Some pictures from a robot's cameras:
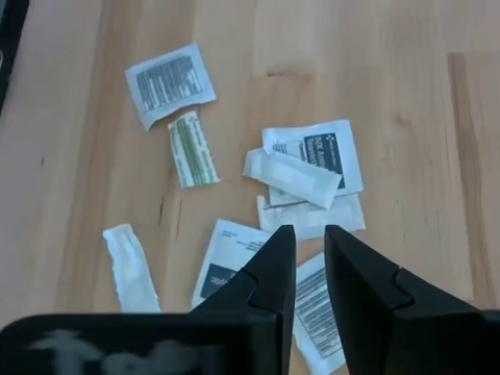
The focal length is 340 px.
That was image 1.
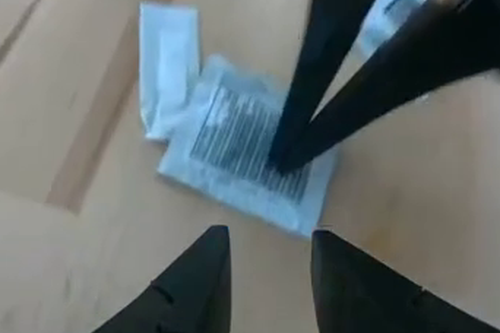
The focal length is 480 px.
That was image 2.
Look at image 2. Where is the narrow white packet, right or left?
left
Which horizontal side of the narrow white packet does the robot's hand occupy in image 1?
right
